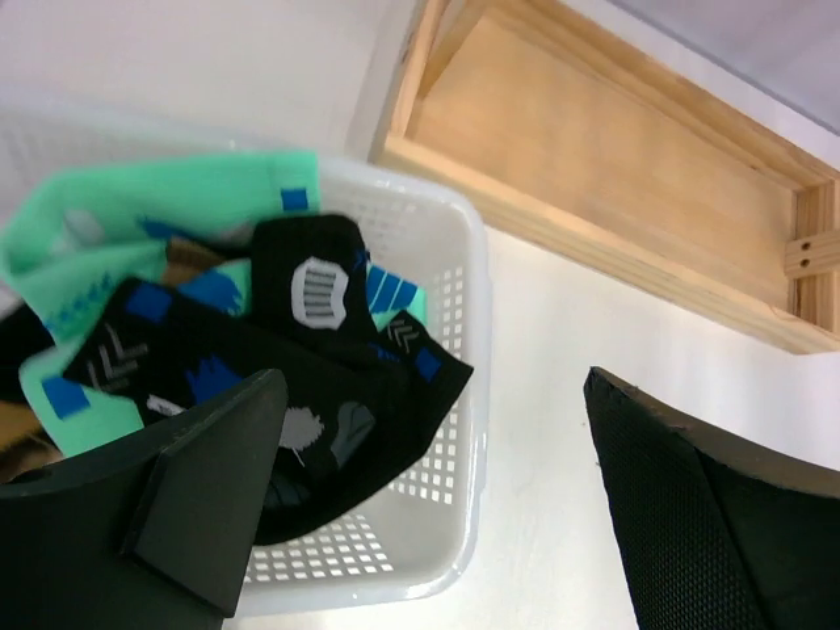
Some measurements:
> What's the distance from the claw tips to the sock at [398, 442]? Answer in cm. Format: JSON
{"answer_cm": 18.8}
